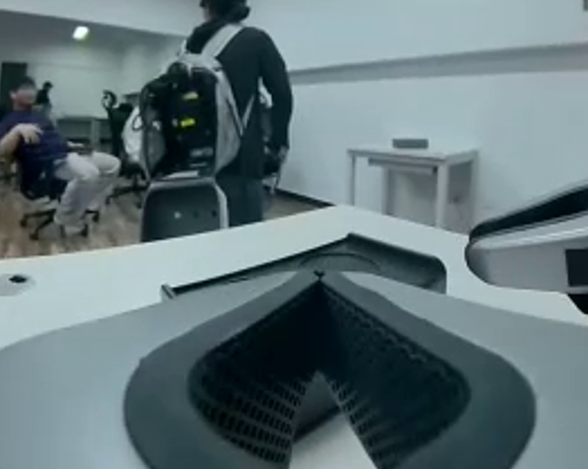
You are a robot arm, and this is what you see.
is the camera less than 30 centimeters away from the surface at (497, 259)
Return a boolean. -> True
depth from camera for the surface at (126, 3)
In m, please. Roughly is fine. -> 3.39
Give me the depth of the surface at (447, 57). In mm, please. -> 2103
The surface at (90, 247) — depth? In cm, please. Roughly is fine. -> 233
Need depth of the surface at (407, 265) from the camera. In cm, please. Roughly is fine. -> 37
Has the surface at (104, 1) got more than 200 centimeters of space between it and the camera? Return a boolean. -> True
